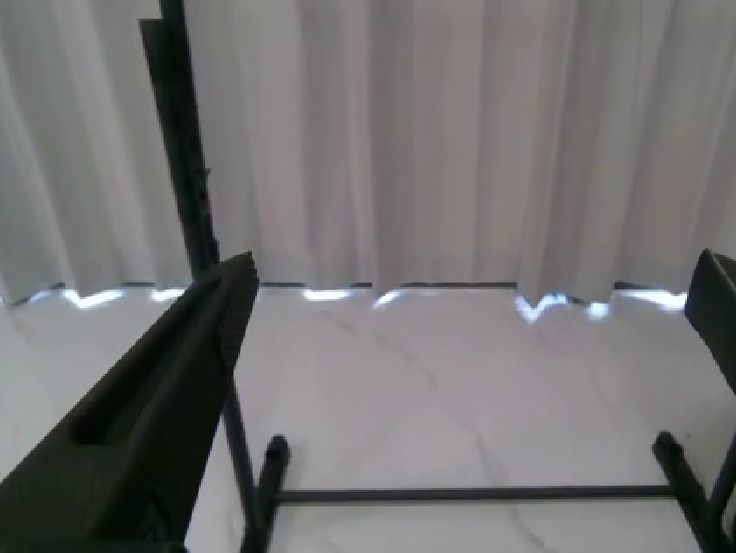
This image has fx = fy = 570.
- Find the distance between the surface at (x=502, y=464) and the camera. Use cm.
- 101.5 cm or so.
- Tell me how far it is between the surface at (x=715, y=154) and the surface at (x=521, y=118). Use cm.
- They're about 48.7 cm apart.
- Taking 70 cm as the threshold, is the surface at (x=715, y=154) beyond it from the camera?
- yes
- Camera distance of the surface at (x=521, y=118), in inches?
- Roughly 50.2 in from the viewpoint.
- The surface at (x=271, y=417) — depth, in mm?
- Roughly 1149 mm from the viewpoint.
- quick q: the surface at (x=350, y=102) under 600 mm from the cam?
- no
